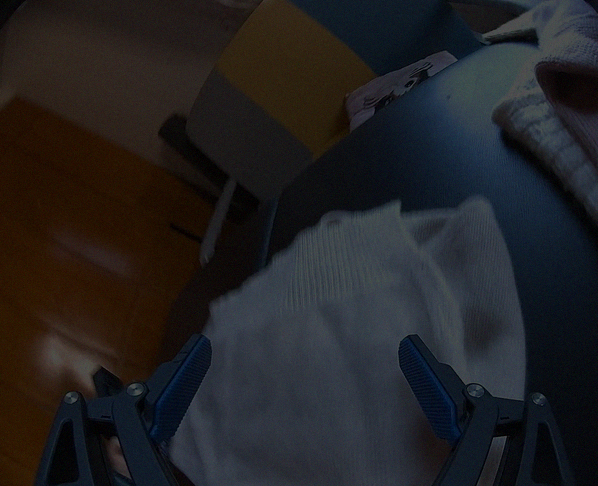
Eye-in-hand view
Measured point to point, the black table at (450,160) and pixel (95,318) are 133.4 cm apart.
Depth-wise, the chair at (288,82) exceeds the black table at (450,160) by 50.6 cm.
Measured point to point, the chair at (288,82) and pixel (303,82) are 4.7 cm apart.
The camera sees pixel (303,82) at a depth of 67.8 cm.
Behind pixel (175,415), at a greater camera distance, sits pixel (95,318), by 80.2 cm.
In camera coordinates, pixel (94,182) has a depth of 104.7 cm.
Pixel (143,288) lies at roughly 107.9 cm from the camera.
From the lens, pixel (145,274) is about 111.0 cm away.
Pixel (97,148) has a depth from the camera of 108.6 cm.
